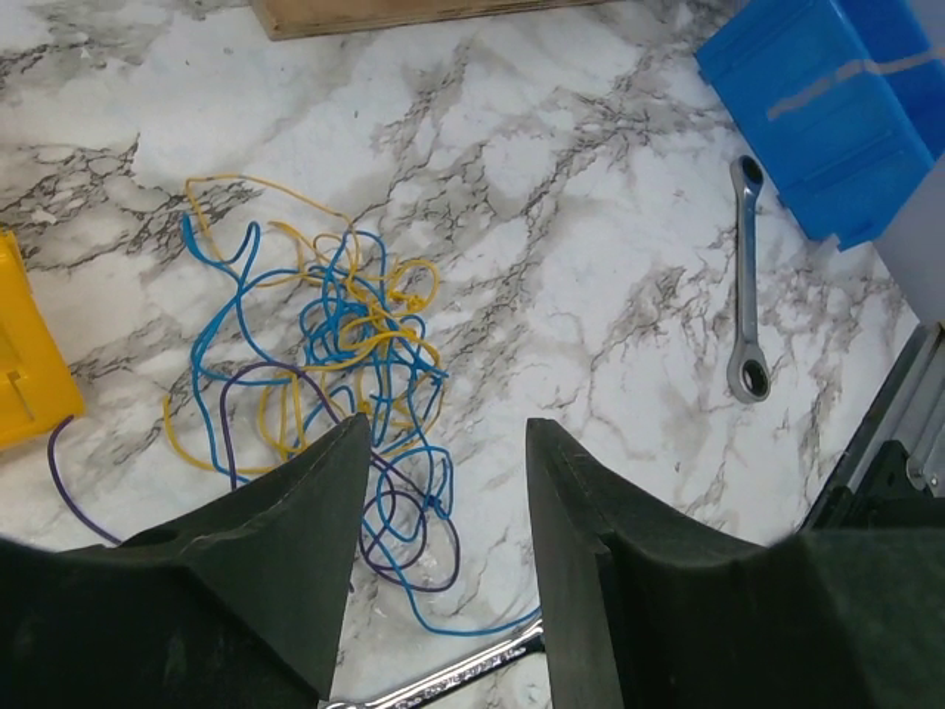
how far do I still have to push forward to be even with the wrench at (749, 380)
0.185m
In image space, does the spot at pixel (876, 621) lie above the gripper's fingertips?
no
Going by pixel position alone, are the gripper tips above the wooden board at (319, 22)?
no
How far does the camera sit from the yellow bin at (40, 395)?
0.191m
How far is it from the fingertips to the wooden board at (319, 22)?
0.285m
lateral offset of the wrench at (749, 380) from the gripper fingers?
right: 0.212m
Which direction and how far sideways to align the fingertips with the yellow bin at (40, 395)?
left: 0.139m
